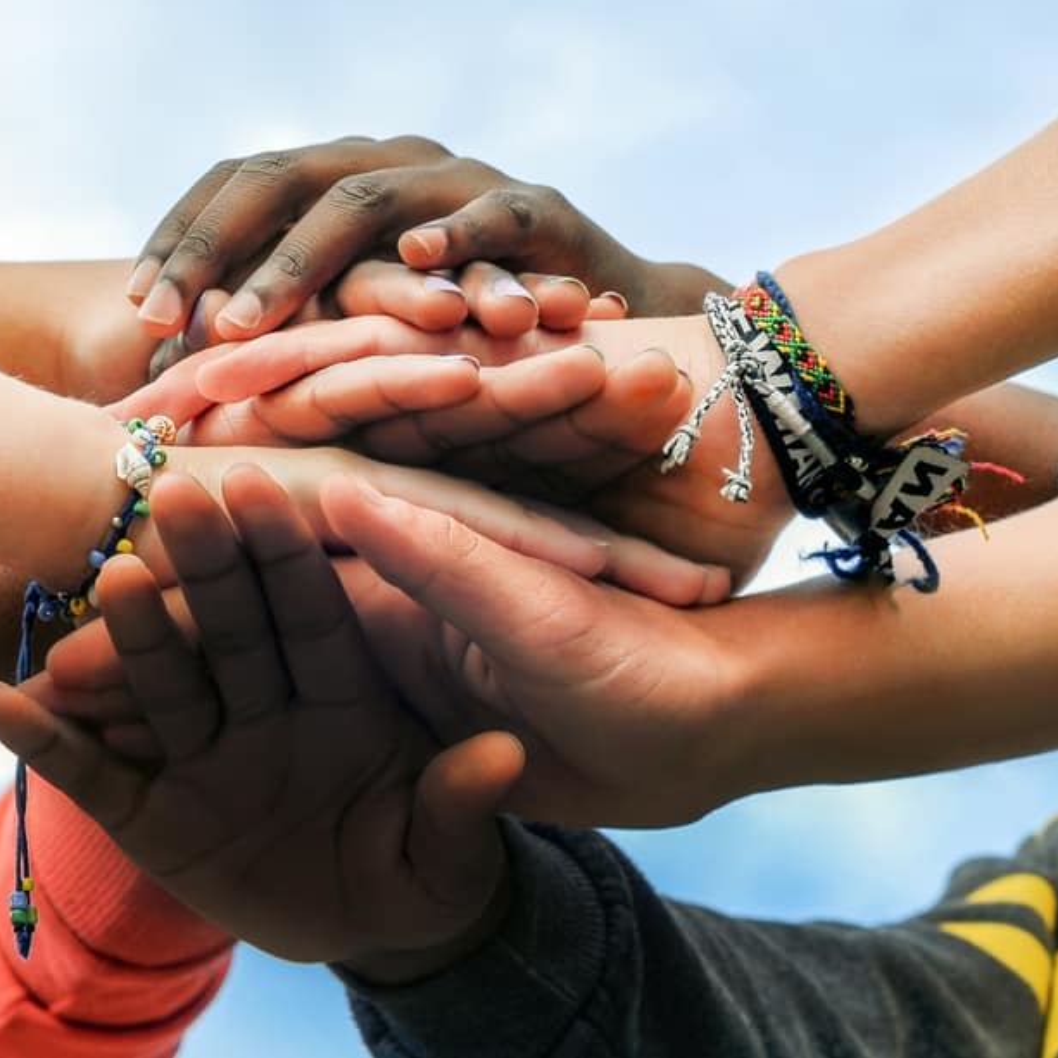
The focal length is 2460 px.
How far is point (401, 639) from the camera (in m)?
0.690
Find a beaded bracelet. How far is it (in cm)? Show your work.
Location: (68, 613)
Opposite edges: (21, 955), (140, 421)
Span in pixels = √((140 - 21)² + (955 - 421)²) = 547 px
Actual span ≈ 15.0 cm
Depth = focal length × actual span / span in pixels = 2460 × 15.0 / 547 = 67.5 cm
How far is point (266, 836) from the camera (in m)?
0.702
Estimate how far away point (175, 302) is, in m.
0.693
